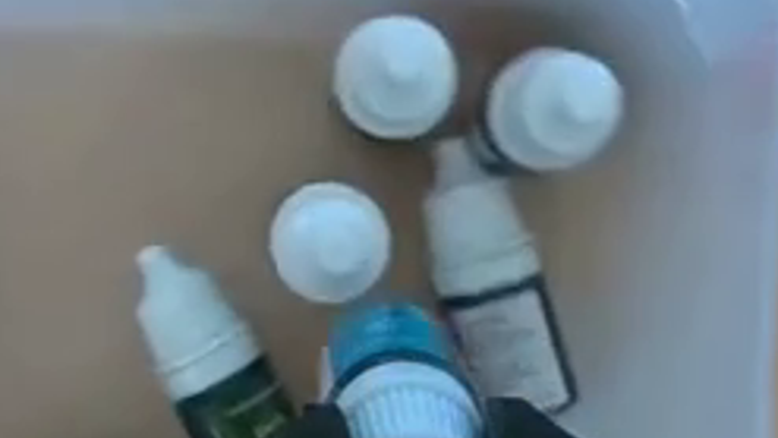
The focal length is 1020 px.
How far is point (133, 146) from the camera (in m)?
0.183
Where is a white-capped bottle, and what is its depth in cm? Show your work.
Pixel: (489, 285)
Endpoints: (438, 293), (538, 265)
Apparent size = √((538 - 438)² + (293 - 265)²) = 104 px
Actual size ≈ 1.7 cm
Distance = focal length · actual size / apparent size = 1020 · 1.7 / 104 = 16.7 cm
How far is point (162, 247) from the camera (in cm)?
17.6
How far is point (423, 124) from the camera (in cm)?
14.9
